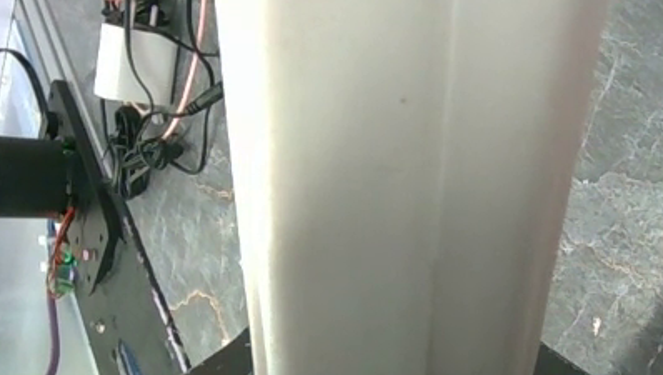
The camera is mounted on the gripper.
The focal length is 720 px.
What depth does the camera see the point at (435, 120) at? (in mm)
Approximately 60 mm
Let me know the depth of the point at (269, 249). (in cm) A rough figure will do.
Approximately 7 cm
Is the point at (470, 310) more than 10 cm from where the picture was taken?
No
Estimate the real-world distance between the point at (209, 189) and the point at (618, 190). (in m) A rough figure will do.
Approximately 0.26 m
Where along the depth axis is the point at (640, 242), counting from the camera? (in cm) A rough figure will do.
Approximately 19 cm
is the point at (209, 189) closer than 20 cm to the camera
No
